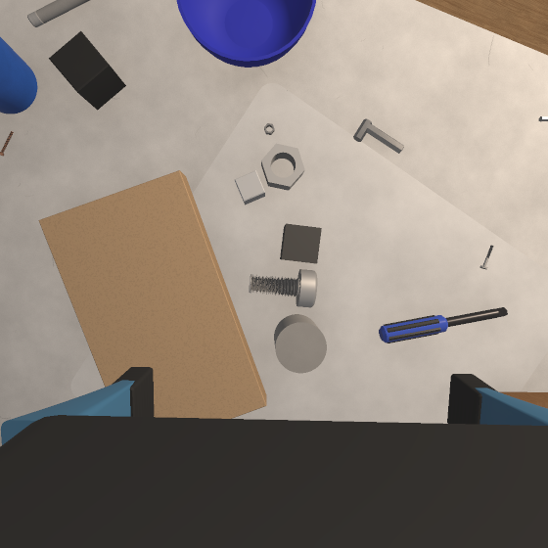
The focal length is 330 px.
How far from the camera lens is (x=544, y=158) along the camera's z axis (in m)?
0.357

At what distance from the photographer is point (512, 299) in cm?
36.4

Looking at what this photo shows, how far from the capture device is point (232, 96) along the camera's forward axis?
344 millimetres

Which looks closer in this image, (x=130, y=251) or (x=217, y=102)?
(x=130, y=251)

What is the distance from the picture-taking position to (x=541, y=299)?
365 mm

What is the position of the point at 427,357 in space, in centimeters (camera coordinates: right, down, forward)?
(16.8, 9.2, 36.5)

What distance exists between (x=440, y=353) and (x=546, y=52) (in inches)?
53.14

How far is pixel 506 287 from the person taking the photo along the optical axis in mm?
363

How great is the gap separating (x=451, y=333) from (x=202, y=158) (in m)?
0.329

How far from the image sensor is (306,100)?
1.138ft

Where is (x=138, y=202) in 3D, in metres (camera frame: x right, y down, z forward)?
(-0.131, -0.069, 0.320)

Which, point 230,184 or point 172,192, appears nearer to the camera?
point 172,192

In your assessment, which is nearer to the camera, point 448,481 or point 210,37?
point 448,481

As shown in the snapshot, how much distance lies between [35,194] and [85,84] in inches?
4.89

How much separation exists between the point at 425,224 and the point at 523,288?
0.130 metres

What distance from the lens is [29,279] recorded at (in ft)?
1.142

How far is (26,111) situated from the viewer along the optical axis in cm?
33.9
